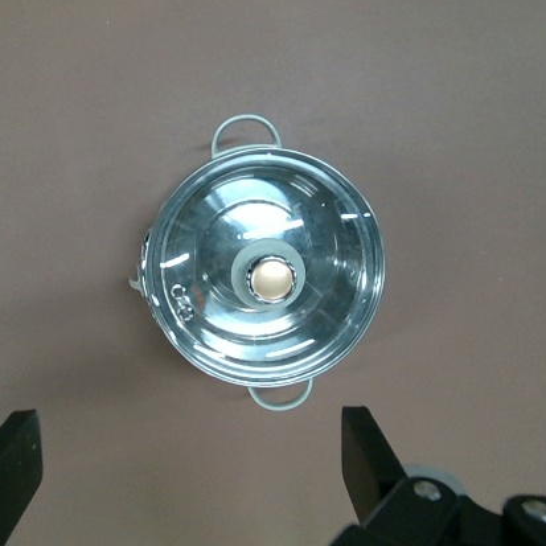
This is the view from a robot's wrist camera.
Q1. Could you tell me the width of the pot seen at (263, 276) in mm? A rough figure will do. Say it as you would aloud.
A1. Two hundred forty millimetres

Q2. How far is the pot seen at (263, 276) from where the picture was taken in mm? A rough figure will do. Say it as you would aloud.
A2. Four hundred fifty-five millimetres

